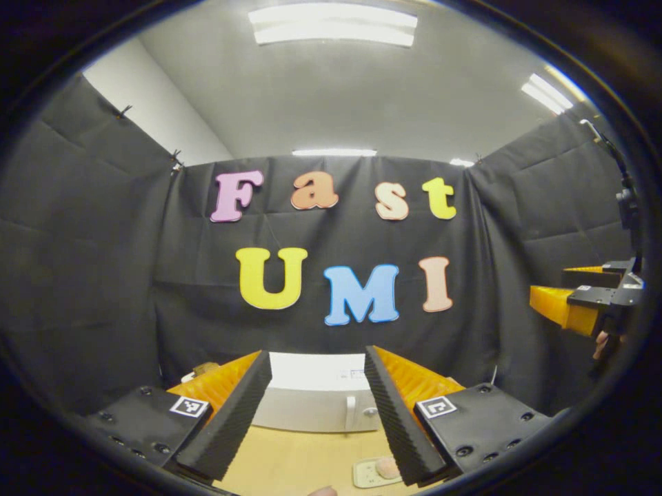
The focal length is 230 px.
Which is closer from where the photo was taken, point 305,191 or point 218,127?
point 305,191

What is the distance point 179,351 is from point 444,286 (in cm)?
150.4

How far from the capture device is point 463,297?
104.1cm

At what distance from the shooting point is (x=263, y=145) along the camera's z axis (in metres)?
3.059

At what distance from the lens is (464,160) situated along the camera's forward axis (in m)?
2.920

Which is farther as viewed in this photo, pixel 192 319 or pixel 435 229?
pixel 435 229

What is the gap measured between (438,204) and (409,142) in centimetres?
225.4

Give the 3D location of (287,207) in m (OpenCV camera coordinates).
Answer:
(-0.232, -0.245, 1.137)

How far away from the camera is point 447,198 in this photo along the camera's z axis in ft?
3.955

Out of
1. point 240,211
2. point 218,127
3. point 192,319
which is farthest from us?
point 218,127

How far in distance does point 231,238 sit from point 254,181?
398 millimetres

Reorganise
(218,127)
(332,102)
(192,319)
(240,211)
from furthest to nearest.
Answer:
(218,127) > (332,102) > (240,211) > (192,319)

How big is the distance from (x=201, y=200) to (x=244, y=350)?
39.00 inches

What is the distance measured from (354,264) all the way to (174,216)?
1084 millimetres

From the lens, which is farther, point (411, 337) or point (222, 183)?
point (222, 183)

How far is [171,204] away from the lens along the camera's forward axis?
3.492 ft

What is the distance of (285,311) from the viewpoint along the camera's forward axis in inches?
39.59

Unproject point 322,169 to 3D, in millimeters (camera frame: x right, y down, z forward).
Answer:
(-46, -516, 1204)

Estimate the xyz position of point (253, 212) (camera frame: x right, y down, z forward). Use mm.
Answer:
(-417, -220, 1122)

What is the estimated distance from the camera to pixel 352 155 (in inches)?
48.96

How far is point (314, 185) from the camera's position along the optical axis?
45.81 inches

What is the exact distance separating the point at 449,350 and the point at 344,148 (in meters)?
3.293

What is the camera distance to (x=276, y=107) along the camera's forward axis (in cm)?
221.0
